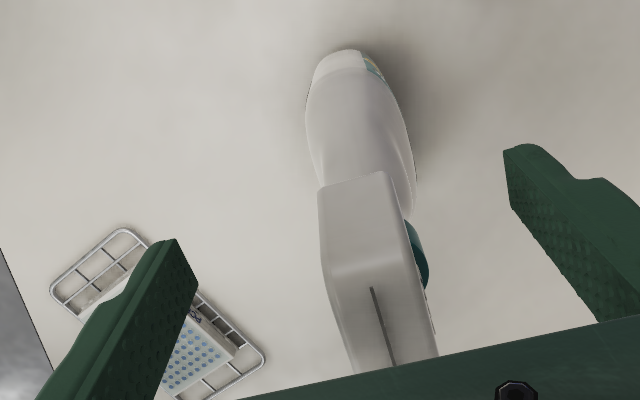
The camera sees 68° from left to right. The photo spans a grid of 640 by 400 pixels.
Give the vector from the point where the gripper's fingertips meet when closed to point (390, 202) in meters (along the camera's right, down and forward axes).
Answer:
(0.013, -0.006, -0.022)

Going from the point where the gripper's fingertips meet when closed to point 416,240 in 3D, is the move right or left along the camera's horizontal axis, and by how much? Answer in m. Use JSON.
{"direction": "right", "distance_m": 0.027}

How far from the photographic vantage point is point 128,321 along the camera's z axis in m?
0.119

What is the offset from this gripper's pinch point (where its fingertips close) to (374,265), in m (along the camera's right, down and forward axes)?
(0.007, 0.009, -0.034)

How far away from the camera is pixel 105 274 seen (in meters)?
0.436

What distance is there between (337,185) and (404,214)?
0.066 meters

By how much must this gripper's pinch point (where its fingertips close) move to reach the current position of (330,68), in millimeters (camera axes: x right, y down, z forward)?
(0, -84, 124)

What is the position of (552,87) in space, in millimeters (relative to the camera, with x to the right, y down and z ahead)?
(175, -85, 356)

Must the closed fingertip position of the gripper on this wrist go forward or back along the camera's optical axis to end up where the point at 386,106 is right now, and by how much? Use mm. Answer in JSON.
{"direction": "forward", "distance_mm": 92}

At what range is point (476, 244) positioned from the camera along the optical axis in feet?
1.350

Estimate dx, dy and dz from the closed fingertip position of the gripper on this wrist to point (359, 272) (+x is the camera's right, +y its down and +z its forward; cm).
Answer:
(0.4, 1.1, -3.3)

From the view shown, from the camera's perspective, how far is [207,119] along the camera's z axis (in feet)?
1.228

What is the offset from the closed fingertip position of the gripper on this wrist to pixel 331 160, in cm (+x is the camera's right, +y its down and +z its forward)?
(-0.1, -2.5, 6.8)

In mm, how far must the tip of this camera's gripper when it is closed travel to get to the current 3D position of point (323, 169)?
78

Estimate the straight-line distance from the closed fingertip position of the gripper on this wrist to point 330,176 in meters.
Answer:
0.067

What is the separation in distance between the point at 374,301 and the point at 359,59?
0.210 m

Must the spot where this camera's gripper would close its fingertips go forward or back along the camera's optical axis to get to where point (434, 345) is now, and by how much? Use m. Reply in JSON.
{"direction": "back", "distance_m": 0.029}

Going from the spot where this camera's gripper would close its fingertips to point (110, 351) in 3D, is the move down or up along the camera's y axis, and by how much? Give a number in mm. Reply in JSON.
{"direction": "down", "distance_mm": 28}

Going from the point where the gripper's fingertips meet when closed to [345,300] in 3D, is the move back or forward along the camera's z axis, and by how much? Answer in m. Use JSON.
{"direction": "back", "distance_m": 0.033}
